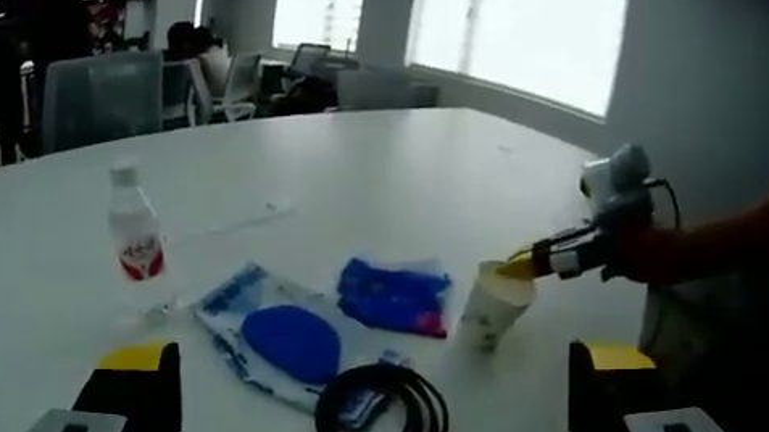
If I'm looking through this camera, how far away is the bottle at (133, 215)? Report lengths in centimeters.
Close to 24.7 cm.

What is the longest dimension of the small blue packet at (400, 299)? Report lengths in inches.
Around 4.8 in long.

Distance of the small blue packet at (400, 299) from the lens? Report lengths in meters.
0.383 m or so.

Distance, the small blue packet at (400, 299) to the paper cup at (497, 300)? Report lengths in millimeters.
I get 119 mm.

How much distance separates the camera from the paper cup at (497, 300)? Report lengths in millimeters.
Roughly 310 mm.

